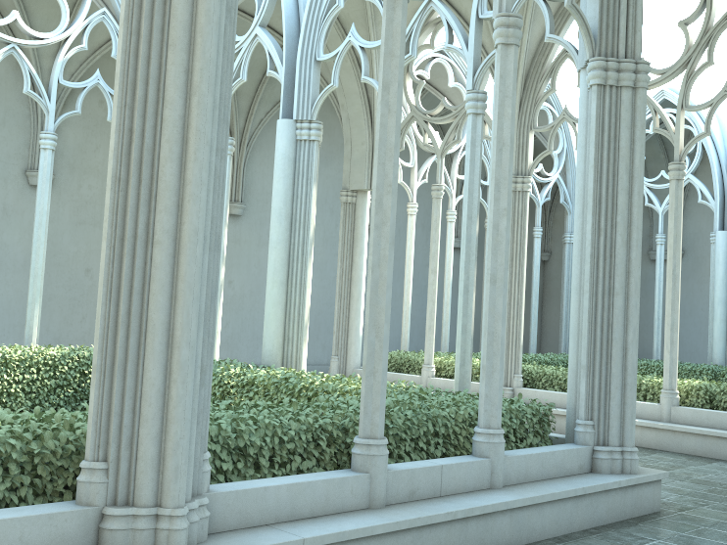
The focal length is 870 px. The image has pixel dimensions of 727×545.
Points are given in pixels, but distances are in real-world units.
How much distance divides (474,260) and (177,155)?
5027mm

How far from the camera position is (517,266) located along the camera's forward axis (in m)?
14.2

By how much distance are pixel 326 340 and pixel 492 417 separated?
15.8 meters

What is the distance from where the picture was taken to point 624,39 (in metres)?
7.85

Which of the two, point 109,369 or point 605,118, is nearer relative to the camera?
point 109,369

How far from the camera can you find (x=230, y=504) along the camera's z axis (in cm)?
497

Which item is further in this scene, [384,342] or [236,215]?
[236,215]

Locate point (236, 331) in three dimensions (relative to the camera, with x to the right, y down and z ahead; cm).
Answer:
(-296, 137, 2041)

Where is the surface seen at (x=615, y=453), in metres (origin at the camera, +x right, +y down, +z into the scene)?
(2.21, 1.59, 7.60)

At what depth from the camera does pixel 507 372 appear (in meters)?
14.2

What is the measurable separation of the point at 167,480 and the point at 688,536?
446 cm

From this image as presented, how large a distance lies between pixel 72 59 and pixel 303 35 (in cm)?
782

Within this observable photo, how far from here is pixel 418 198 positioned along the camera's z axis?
24.7 m

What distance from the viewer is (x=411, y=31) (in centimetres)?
989

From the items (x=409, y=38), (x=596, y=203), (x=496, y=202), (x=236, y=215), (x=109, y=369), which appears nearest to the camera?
(x=109, y=369)

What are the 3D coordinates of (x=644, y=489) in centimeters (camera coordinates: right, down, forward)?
(248, 192, 763)

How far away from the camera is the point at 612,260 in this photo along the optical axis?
25.3ft

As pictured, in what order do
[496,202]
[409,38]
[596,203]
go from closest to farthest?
[496,202] → [596,203] → [409,38]

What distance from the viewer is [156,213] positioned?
4.54m

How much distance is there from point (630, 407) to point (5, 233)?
13.1m

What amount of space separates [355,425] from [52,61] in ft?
43.2

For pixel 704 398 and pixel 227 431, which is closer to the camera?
pixel 227 431

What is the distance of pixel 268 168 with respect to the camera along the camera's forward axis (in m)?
21.0
